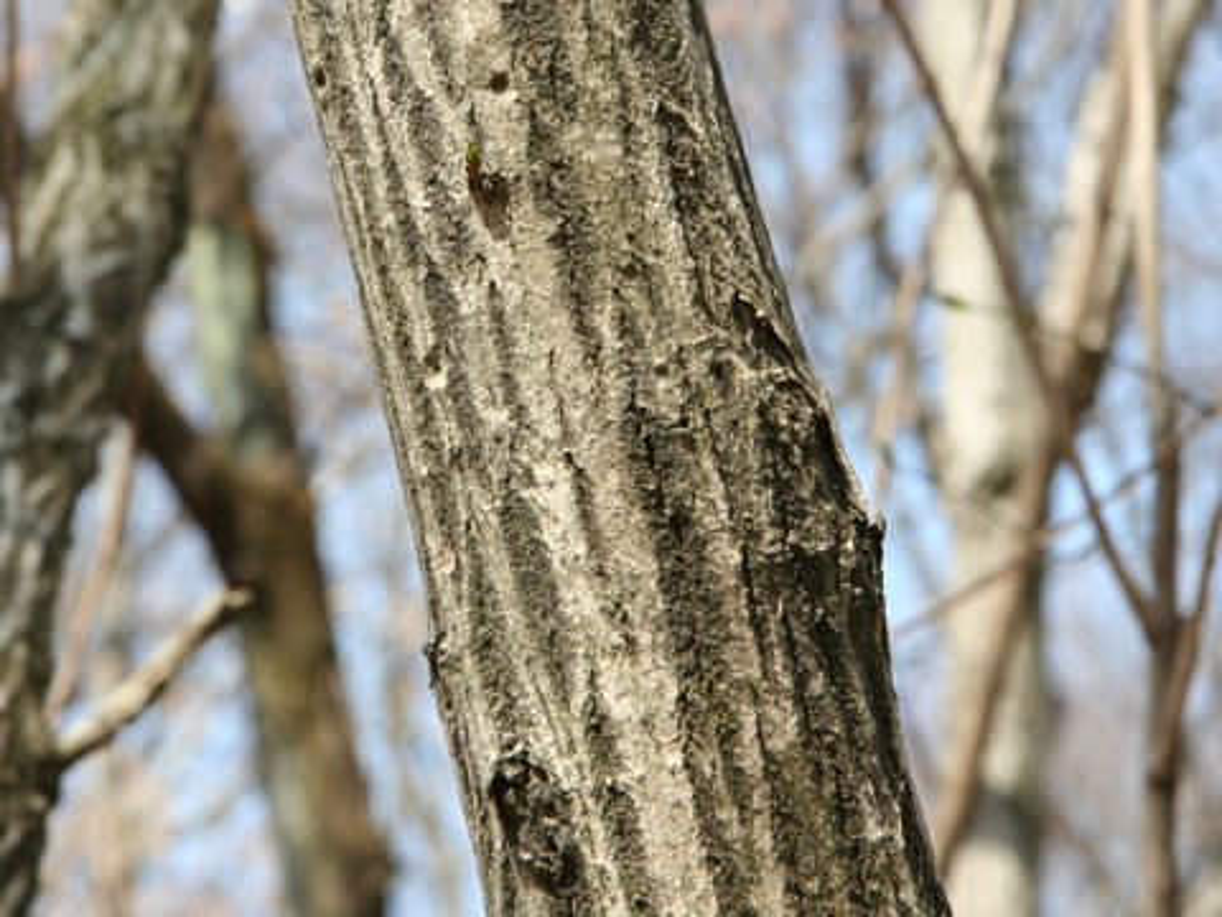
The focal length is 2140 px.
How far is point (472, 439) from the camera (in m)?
0.69
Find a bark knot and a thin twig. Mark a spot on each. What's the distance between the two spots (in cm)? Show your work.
Bark knot: at (535, 824), depth ~ 67.7 cm
Thin twig: at (95, 579), depth ~ 123.9 cm
Difference across the image ~ 27.8 cm
Depth difference = 123.9 - 67.7 = 56.2 cm
Total distance = sqrt(difference across the image**2 + depth difference**2) = sqrt(27.8**2 + 56.2**2) = 62.7 cm
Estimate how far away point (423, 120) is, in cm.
69.3
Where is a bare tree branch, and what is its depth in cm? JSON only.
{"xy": [148, 678], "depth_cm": 117.0}
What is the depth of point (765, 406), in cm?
68.2
